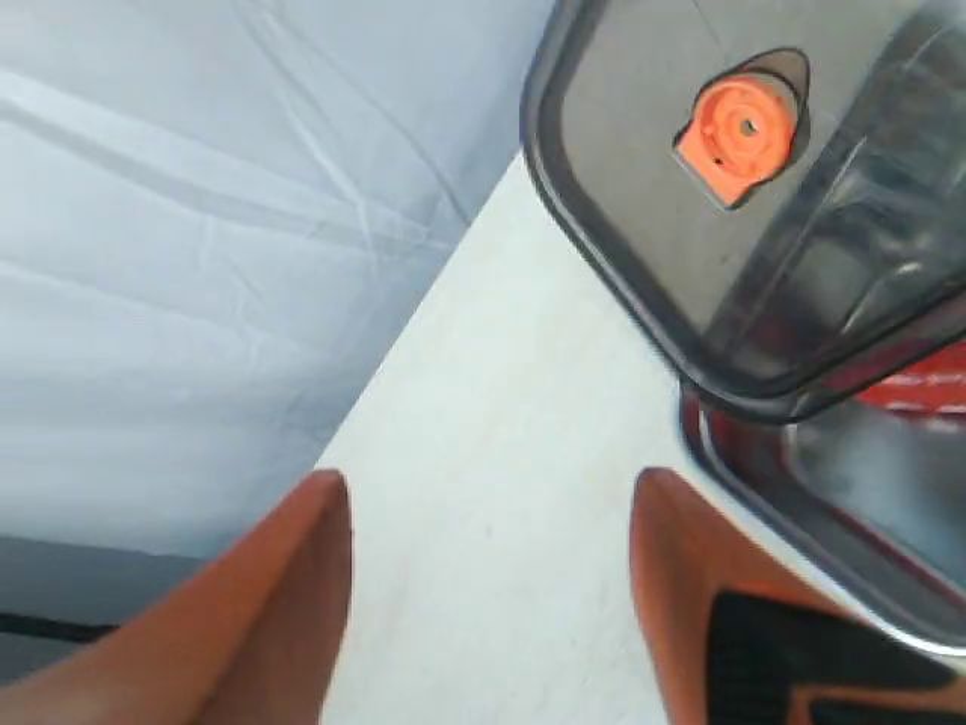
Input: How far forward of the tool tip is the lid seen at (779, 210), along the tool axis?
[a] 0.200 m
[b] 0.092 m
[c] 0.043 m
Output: [a] 0.200 m
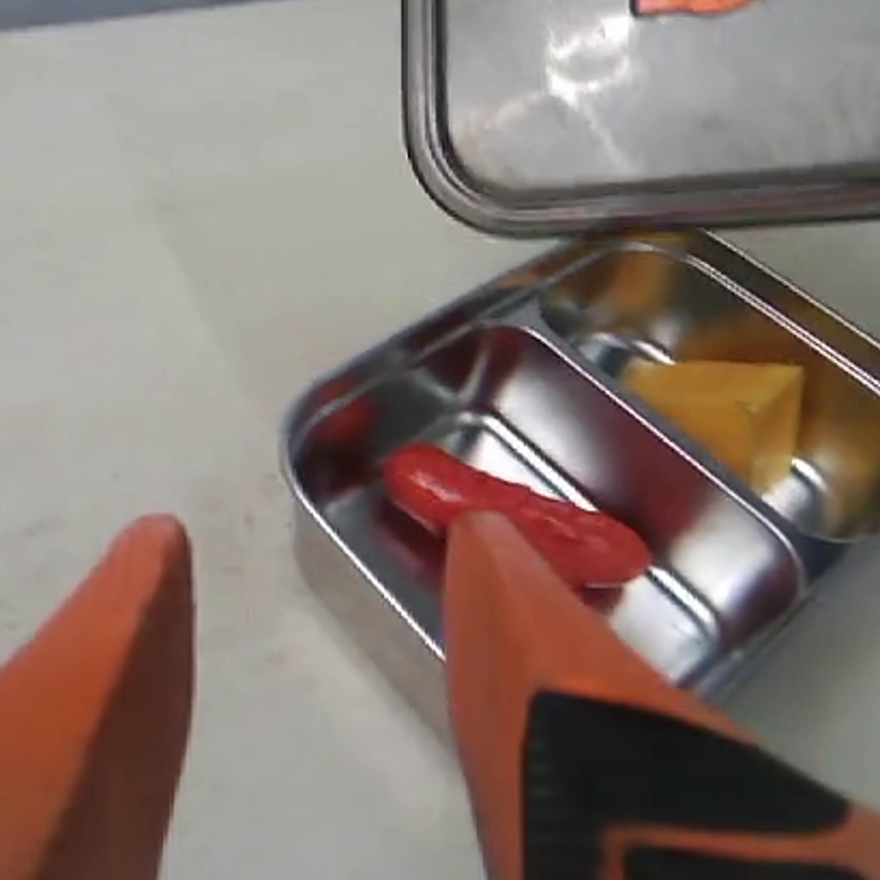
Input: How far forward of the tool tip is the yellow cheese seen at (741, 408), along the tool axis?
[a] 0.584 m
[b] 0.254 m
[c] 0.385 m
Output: [b] 0.254 m
